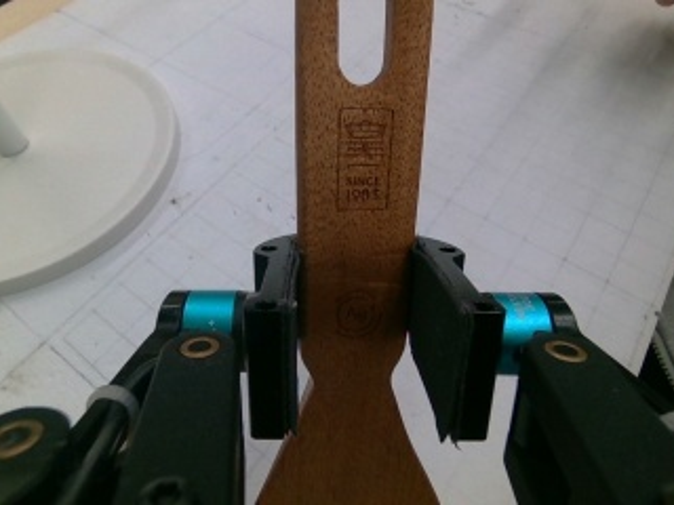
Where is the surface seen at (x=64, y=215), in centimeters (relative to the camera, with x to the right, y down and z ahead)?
(-15.8, -2.1, 25.5)

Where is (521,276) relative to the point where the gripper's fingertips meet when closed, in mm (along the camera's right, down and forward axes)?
(98, 6, 142)

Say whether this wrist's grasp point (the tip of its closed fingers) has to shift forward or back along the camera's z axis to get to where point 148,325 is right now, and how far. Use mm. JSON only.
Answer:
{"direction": "forward", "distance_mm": 118}

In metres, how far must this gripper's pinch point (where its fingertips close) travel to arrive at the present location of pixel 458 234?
0.171

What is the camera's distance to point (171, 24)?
14.91 inches

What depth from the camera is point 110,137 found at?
29.0 centimetres

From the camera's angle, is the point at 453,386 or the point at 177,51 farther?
the point at 177,51

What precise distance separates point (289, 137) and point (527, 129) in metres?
0.162

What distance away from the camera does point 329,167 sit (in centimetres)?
9.2

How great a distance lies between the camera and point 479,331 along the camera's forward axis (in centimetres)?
7.4

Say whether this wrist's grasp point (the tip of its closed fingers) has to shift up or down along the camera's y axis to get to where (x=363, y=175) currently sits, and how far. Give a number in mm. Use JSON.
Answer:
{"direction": "up", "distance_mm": 23}

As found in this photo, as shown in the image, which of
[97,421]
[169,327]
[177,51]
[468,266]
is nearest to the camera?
[97,421]

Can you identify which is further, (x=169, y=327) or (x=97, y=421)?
(x=169, y=327)

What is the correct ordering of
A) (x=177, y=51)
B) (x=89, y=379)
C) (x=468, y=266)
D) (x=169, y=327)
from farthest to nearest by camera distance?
1. (x=177, y=51)
2. (x=468, y=266)
3. (x=89, y=379)
4. (x=169, y=327)

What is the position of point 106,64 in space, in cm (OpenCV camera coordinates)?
(-17.2, -14.1, 33.0)

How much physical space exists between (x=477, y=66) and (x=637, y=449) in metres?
0.352

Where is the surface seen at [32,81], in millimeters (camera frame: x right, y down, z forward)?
(-222, -125, 318)

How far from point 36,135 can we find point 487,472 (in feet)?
1.073

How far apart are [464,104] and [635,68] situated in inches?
5.55

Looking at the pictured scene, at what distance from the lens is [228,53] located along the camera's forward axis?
358mm

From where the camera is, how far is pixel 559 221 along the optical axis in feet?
0.910

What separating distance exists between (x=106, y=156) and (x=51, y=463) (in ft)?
0.897

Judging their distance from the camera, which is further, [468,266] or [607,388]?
[468,266]

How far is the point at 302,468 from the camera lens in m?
0.096

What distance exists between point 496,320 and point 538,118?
0.968 ft

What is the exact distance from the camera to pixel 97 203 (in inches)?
10.28

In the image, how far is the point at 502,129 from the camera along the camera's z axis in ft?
1.045
